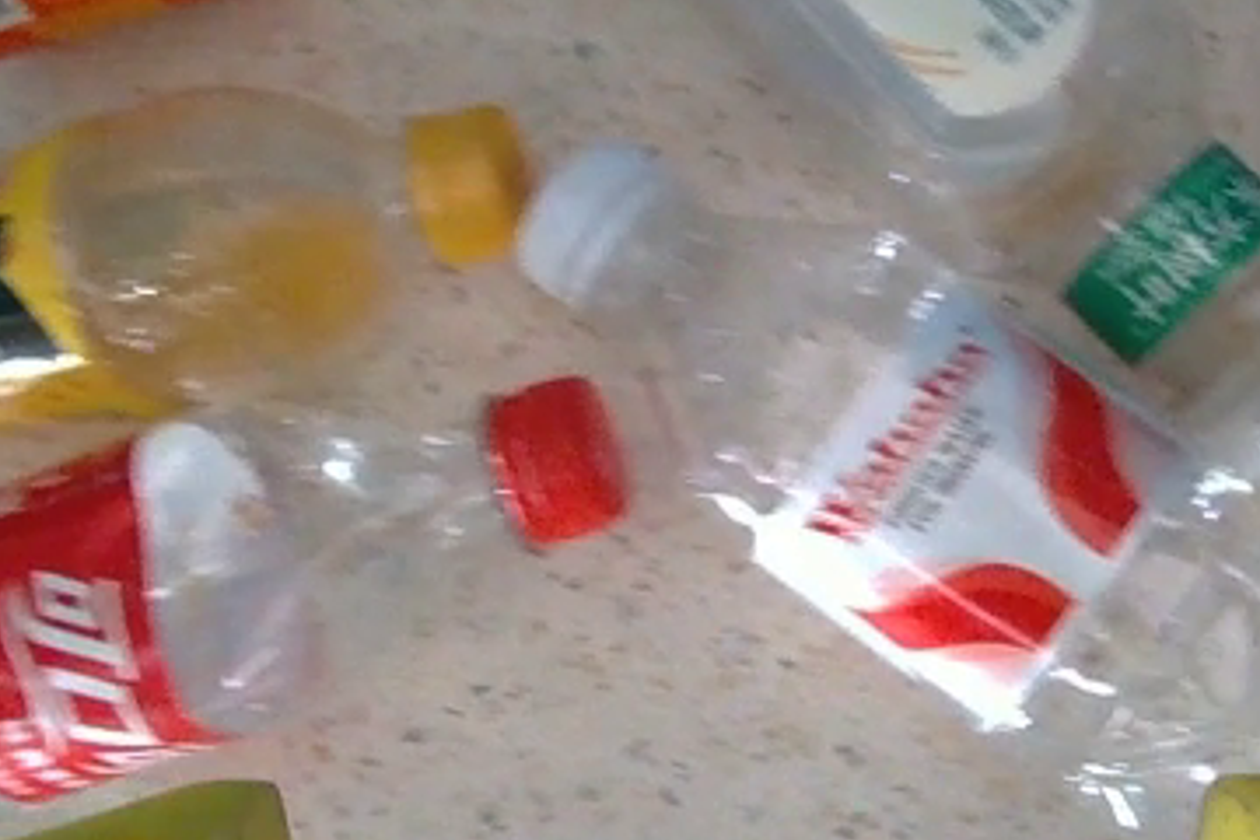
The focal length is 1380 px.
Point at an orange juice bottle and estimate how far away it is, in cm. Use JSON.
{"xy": [190, 246], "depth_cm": 26.1}
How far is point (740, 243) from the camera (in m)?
0.281
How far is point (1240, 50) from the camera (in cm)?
28.0
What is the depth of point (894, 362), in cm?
22.1
